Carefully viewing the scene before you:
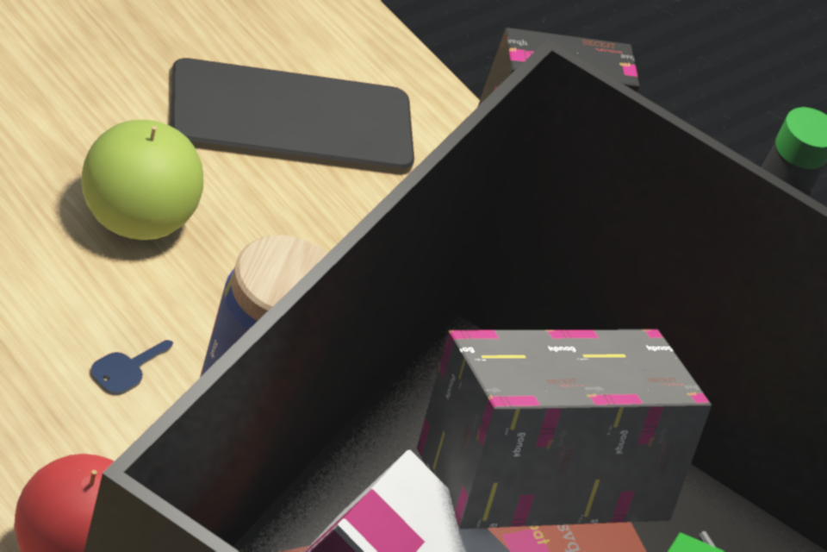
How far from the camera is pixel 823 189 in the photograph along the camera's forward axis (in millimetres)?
2711

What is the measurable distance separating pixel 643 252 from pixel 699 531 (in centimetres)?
17.0

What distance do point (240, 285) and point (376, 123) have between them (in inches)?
12.55

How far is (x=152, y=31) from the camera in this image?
1501mm

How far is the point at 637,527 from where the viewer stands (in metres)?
1.314

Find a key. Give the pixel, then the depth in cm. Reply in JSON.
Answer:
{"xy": [124, 368], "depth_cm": 130.0}

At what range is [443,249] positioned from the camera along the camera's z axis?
4.197 feet

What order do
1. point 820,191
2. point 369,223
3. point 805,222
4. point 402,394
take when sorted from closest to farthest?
1. point 369,223
2. point 805,222
3. point 402,394
4. point 820,191

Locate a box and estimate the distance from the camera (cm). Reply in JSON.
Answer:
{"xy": [561, 427], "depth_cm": 111.9}

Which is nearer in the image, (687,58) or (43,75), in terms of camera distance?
(43,75)

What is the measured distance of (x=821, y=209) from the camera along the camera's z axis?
1.205 meters

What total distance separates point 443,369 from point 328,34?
17.56 inches

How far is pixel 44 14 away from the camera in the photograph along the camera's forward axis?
1.487 m

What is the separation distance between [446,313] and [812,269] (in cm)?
25.2

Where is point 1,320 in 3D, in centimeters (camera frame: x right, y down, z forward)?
(-23.6, 2.5, 130.6)

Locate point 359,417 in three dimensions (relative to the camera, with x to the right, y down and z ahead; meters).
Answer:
(-0.031, 0.081, 1.319)

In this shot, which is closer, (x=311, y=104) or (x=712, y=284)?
(x=712, y=284)

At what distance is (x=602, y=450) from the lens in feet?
3.730

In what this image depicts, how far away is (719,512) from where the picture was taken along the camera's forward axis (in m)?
1.336
